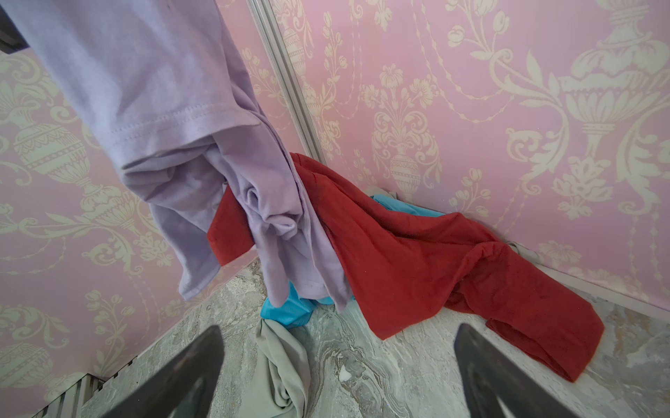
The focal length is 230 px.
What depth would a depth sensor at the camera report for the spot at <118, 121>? Depth: 15.3 centimeters.
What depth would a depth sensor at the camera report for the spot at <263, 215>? Depth: 20.4 centimeters.
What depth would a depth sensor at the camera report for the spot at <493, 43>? Depth: 29.6 centimeters.
